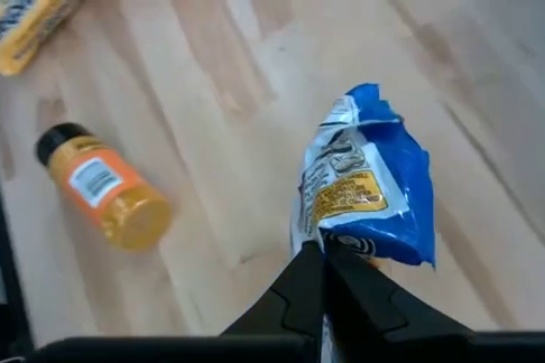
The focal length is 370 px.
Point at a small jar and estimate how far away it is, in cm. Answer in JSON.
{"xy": [119, 201], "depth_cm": 24.0}
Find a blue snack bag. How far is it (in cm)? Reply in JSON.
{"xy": [362, 206], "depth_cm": 10.1}
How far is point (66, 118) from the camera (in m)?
0.33
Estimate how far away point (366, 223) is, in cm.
9.9
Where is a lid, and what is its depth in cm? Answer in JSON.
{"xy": [64, 132], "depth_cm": 27.0}
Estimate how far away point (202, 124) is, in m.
0.28
